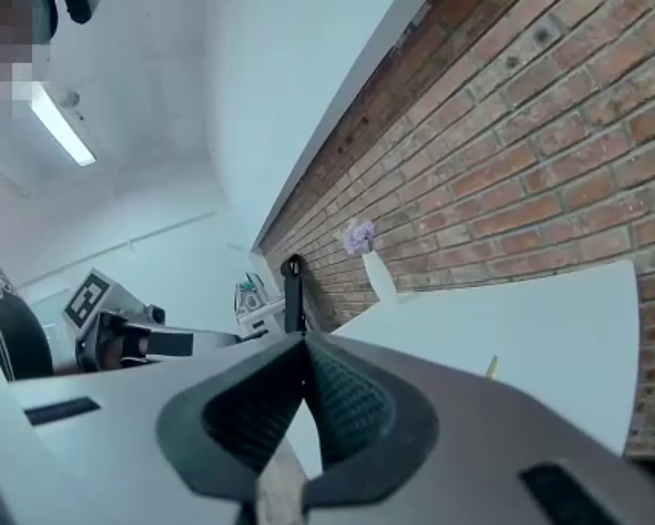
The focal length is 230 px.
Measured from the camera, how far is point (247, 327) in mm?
2138

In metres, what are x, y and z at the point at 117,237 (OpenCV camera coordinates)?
(-2.801, -0.230, 2.373)

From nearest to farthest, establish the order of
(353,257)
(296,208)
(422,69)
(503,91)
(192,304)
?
1. (503,91)
2. (422,69)
3. (353,257)
4. (296,208)
5. (192,304)

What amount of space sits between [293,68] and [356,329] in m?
0.984

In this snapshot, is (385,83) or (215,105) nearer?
(385,83)

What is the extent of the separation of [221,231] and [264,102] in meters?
2.333

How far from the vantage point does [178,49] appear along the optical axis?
1.266 metres

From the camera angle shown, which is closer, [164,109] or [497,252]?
[497,252]

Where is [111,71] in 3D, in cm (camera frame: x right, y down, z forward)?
(-190.3, -161.1, 107.4)

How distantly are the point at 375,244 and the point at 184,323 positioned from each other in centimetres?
266.1

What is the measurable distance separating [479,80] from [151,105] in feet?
9.458

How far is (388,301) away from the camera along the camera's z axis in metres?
0.845

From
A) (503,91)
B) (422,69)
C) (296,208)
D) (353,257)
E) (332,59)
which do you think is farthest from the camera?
(296,208)

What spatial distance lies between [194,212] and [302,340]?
10.989 ft

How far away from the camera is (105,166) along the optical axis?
7.016ft

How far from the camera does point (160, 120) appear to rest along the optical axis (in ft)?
6.435

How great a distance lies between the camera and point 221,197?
299.1cm

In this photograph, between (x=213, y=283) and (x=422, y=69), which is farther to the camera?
(x=213, y=283)

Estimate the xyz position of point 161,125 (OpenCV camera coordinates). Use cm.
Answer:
(-199.1, -159.6, 203.9)

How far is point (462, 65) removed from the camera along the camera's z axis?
0.385m

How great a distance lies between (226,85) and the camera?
1289 mm

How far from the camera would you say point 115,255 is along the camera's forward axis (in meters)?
2.346

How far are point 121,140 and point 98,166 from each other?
642mm
